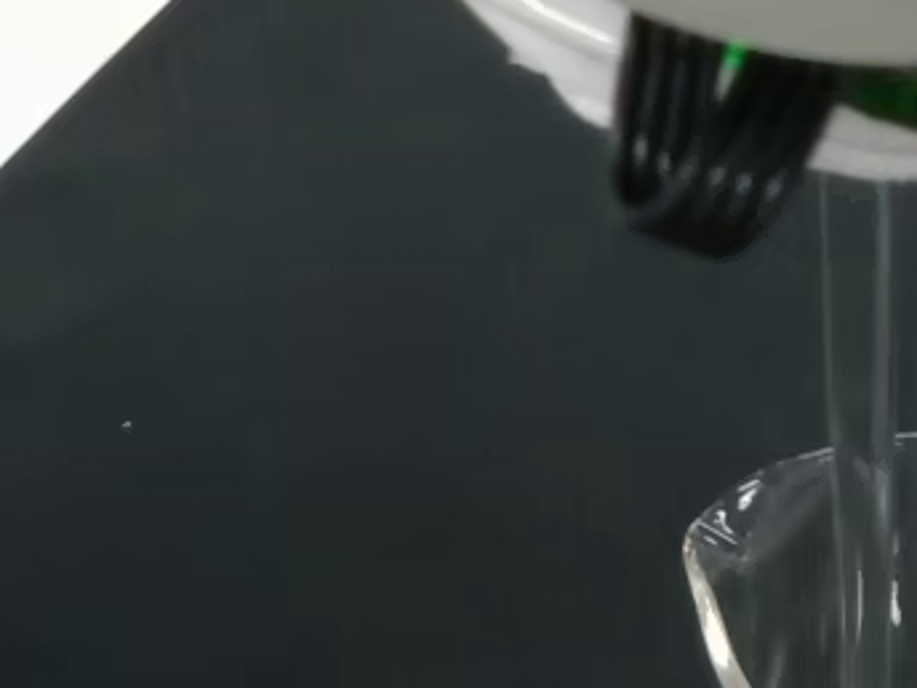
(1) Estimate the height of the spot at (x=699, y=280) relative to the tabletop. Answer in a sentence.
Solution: Its height is 0.0 cm.
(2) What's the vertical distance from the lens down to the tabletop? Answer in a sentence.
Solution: The camera is at 29.9 cm.
